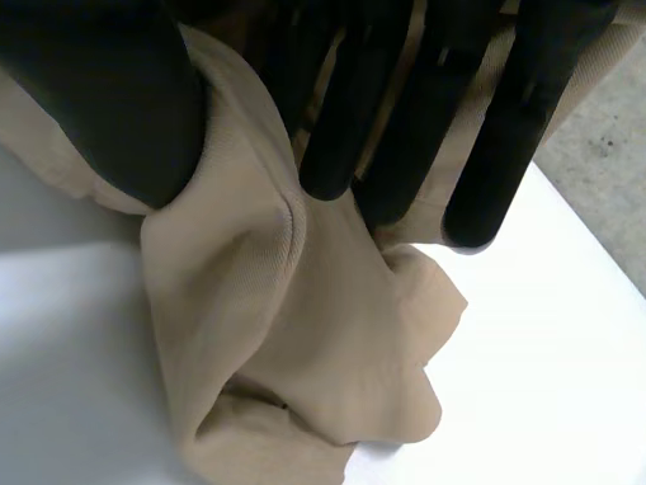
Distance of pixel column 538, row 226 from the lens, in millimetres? about 496 mm
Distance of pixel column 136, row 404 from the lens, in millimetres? about 154 mm
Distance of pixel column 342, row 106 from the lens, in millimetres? about 129 mm
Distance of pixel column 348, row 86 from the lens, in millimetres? about 128 mm
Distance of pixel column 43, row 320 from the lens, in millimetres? about 150 mm
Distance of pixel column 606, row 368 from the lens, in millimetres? about 397 mm
